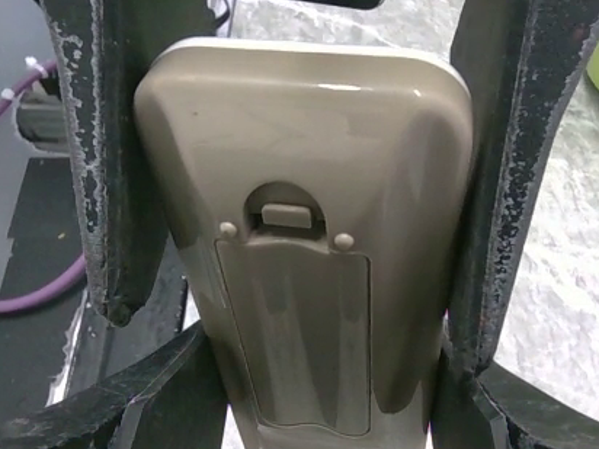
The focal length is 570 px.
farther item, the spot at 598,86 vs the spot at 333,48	spot at 598,86
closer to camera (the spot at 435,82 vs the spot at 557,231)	spot at 435,82
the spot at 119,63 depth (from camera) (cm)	8.3
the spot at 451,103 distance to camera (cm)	7.7
